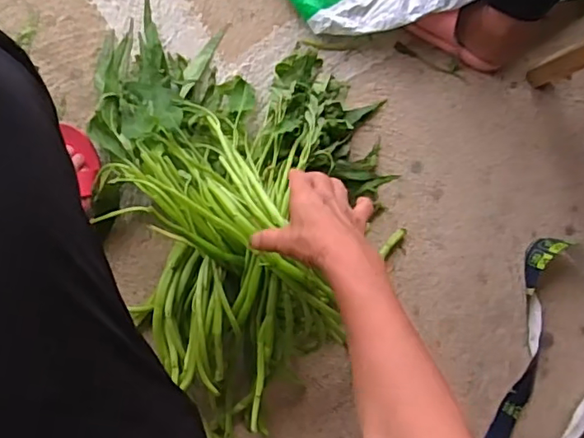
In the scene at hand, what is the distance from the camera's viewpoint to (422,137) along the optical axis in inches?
33.79

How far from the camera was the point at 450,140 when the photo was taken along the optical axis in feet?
2.867

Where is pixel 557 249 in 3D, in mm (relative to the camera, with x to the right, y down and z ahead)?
(383, 47, 873)

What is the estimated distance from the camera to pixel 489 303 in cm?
89.0

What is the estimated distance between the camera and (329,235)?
0.475 meters

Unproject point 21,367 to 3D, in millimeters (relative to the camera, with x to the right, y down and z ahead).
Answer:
(-139, 76, 265)

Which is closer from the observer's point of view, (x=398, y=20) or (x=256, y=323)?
(x=256, y=323)

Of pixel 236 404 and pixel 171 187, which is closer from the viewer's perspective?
pixel 171 187

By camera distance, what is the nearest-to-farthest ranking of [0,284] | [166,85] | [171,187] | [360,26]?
1. [0,284]
2. [171,187]
3. [166,85]
4. [360,26]

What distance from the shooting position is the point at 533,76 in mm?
911

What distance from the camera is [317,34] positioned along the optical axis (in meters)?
0.793

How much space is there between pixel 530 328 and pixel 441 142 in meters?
0.322

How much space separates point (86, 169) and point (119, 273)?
0.457ft

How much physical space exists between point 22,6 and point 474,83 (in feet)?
2.101

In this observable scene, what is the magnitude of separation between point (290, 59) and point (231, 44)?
0.084m

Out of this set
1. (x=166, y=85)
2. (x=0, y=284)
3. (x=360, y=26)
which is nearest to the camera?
(x=0, y=284)

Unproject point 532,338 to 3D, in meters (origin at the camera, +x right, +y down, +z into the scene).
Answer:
(0.366, 0.189, 0.906)

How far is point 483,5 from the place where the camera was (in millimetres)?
793

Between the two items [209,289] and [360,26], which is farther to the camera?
[360,26]

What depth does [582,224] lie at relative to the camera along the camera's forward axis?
95.5 cm

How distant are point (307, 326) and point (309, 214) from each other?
0.281 metres

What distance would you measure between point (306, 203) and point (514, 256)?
51.4cm

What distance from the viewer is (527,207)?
0.921m
